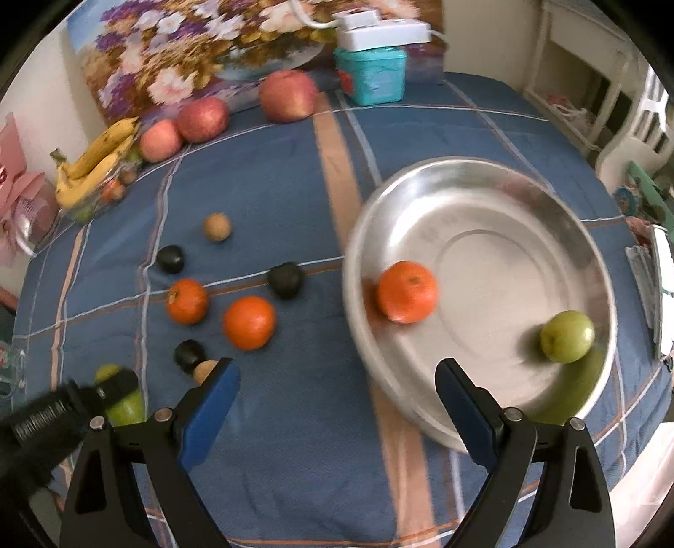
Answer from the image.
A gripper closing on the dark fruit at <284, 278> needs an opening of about 26 mm.
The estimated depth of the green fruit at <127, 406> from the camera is 132 mm.
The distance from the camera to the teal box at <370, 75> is 251 mm.
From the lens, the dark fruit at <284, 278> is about 185 mm away.
